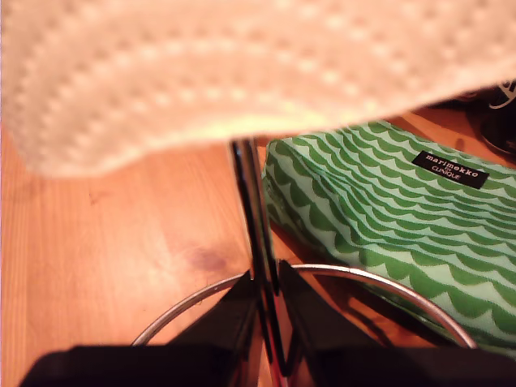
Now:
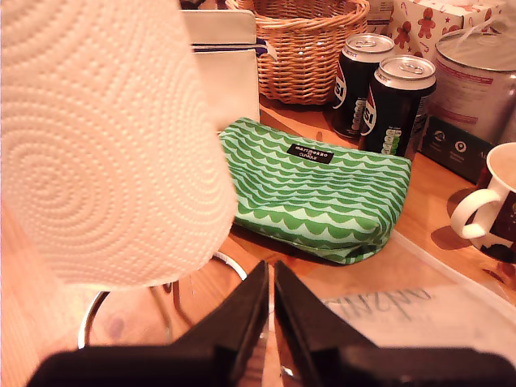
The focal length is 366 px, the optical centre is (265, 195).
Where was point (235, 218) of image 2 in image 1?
[330, 258]
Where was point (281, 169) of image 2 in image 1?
[403, 186]
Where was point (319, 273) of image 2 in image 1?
hidden
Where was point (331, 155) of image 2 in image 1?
[484, 176]
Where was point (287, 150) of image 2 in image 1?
[413, 159]
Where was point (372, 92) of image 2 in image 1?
out of view
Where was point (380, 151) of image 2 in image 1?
out of view
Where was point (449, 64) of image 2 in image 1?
out of view
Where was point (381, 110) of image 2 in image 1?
out of view
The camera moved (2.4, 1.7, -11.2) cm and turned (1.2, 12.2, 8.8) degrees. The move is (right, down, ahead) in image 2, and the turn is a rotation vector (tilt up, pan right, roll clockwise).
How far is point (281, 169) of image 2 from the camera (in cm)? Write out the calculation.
Match in image 1: (403, 186)
Lens distortion: small
Without the rotation = (403, 186) rotated by (-1.2, -12.2, -8.8) degrees = (317, 180)
Shift in x = 317 - 281 = 36 px
Pixels from centre = 317 - 265 = 52 px
Depth = (focal length × move right - pixels from centre × move ahead) / shift = (366 × 2.4 - 52 × (-11.2)) / 36 = (878.4 - (-582.4)) / 36 = 1460.8 / 36 = 40.6 cm
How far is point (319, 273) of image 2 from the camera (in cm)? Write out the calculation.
Match in image 1: hidden, so can't triangulate
Depth by eye ≈ 32.7 cm
